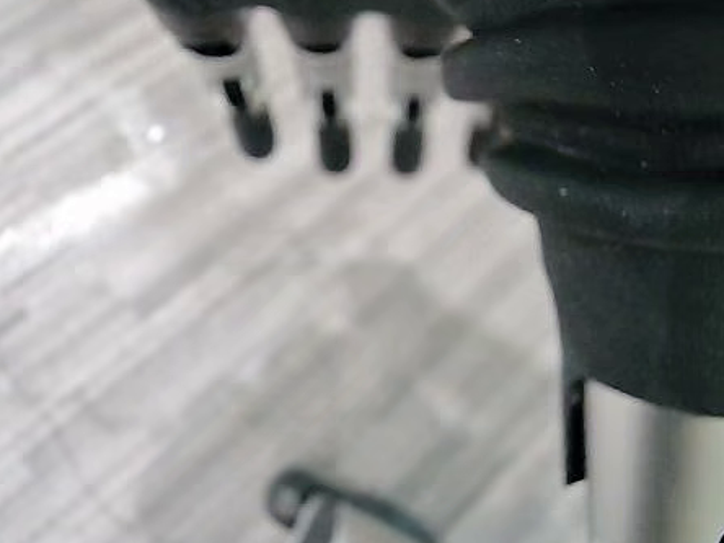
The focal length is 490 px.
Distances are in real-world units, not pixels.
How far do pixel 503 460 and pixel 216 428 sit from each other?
0.998ft

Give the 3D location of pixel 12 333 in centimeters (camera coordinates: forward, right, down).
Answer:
(53.5, -38.3, 6.8)

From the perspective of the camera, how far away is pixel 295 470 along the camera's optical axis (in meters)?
0.51

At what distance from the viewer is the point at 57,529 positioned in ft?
1.59

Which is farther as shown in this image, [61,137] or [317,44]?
[61,137]

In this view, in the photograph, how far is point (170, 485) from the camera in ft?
1.65

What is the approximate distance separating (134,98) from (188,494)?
474 mm

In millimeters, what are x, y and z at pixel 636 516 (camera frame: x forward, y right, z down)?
(80, 44, 39)

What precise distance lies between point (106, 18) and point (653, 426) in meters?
0.79

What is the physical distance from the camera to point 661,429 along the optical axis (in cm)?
7.4

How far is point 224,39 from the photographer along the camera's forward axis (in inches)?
4.36

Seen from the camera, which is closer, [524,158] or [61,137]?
[524,158]

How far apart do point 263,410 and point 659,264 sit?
50.6 cm

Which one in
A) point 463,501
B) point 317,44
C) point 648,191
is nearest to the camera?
point 648,191

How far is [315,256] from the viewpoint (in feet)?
1.89

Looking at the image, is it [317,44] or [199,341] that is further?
[199,341]

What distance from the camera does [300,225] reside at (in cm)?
58.7

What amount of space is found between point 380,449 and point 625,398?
1.569 feet

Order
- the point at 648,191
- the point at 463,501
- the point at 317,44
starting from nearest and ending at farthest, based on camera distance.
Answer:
the point at 648,191 → the point at 317,44 → the point at 463,501

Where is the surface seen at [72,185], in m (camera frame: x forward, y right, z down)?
(0.584, -0.346, -0.104)

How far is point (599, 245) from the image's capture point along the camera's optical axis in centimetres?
7.0

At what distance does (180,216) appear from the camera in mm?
579

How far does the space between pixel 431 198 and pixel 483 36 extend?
0.55 meters
